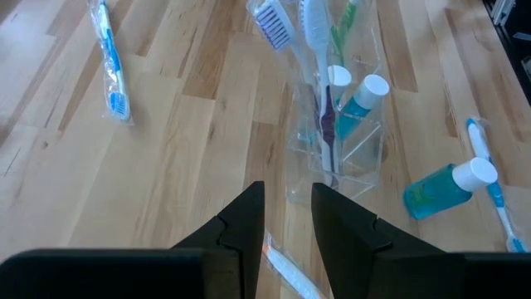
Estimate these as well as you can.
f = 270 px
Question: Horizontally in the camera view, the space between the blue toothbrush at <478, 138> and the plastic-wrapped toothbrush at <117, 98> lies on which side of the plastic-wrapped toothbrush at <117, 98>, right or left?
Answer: right

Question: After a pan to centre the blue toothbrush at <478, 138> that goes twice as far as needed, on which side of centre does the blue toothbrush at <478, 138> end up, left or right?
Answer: left

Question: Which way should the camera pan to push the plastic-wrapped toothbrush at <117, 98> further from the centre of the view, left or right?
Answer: right

